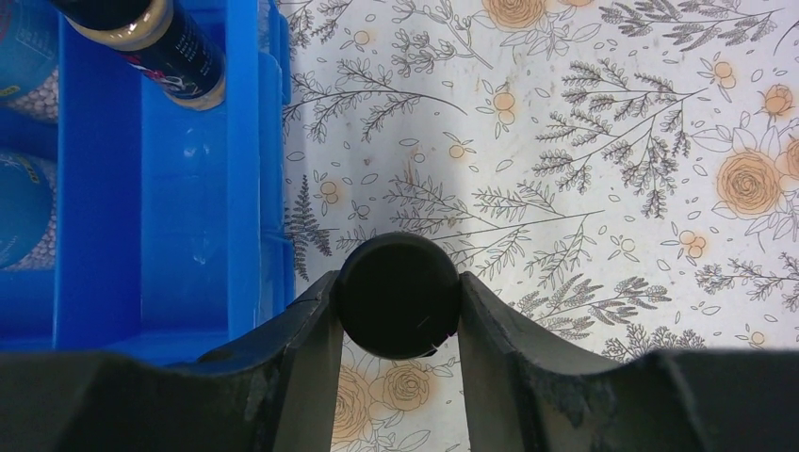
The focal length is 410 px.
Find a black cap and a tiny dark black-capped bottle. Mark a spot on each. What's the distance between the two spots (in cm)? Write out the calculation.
Black cap: pixel (398, 282), depth ~ 13.1 cm
Tiny dark black-capped bottle: pixel (145, 28), depth ~ 16.0 cm
Offset across the image ~ 14.0 cm
Depth offset = 16.0 - 13.1 = 2.9 cm
Total distance = sqrt(offset across the image**2 + depth offset**2) = sqrt(14.0**2 + 2.9**2) = 14.3 cm
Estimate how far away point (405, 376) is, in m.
0.234
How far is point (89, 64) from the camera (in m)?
0.193
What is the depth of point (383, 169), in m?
0.241
